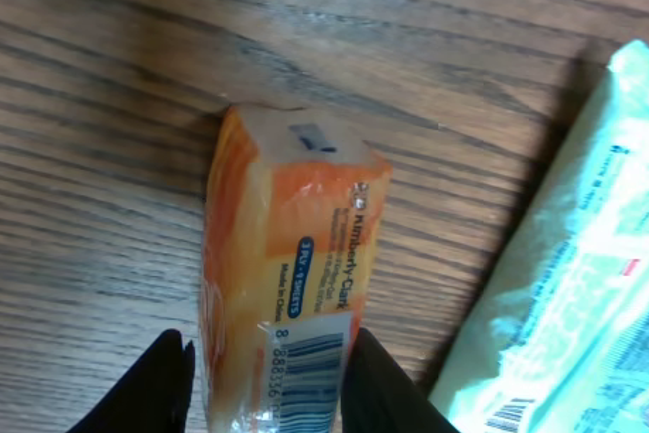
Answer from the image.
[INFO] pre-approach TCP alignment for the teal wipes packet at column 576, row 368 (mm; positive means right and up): (92, -30)
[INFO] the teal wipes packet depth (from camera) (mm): 130
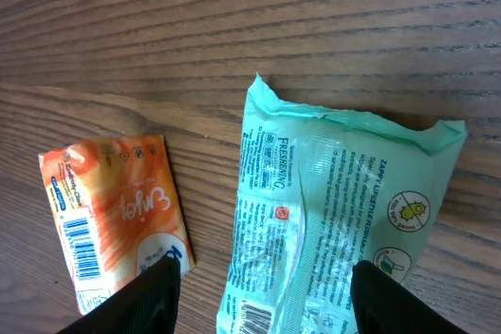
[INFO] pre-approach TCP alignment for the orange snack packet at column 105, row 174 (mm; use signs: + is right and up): (-69, 13)
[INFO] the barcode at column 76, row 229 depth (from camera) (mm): 125
